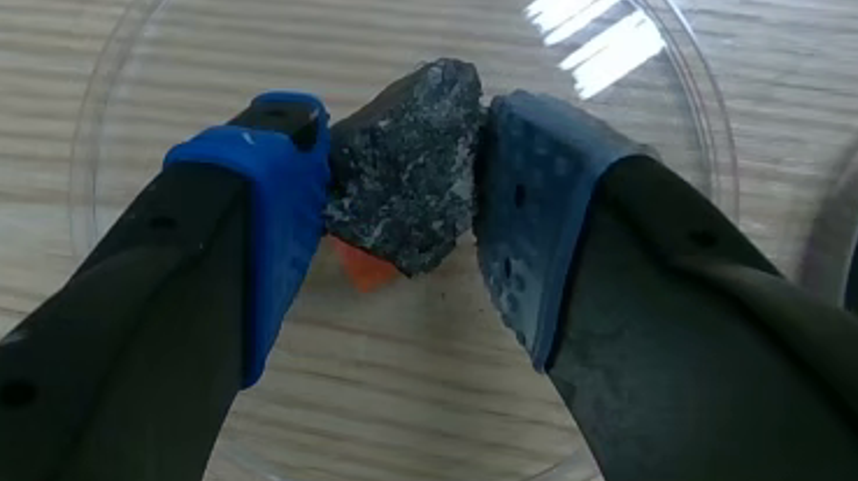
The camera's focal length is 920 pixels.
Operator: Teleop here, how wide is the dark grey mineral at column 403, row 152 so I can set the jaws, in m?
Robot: Approximately 0.022 m.
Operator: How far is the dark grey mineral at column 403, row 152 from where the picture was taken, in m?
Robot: Approximately 0.138 m.
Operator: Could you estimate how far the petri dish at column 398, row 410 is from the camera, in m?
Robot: Approximately 0.136 m.
